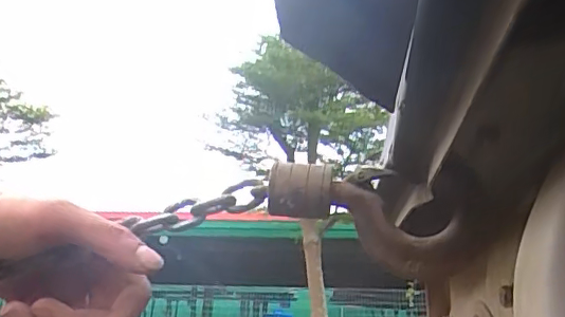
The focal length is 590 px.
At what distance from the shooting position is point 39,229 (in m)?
0.328

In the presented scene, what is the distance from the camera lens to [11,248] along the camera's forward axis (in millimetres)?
339

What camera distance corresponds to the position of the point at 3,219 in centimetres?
32.5

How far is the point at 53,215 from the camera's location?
1.058 feet

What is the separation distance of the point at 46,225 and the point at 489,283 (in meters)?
0.311

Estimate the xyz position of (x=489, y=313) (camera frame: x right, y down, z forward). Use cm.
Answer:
(15.3, 11.5, 43.6)

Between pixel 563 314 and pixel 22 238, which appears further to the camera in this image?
pixel 22 238

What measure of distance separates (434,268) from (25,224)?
8.88 inches

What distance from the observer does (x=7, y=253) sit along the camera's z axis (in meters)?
0.340

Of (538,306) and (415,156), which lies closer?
(538,306)

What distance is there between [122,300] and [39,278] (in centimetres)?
5.5

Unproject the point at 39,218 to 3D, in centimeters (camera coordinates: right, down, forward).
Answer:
(-13.4, 3.3, 32.4)

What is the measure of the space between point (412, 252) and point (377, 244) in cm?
1.9

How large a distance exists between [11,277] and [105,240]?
0.077 m

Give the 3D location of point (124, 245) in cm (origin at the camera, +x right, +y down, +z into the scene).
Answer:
(-8.7, 4.8, 32.3)

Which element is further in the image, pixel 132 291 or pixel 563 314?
pixel 132 291

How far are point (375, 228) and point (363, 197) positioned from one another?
0.061ft

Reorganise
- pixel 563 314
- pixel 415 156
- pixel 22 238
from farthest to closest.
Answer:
pixel 22 238, pixel 415 156, pixel 563 314

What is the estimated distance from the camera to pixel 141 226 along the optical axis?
340 millimetres

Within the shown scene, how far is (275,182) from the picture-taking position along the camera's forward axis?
1.094ft

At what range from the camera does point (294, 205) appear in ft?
1.074

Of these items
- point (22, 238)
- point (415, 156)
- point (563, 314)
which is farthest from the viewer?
point (22, 238)

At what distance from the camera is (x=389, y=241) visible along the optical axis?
1.044 ft
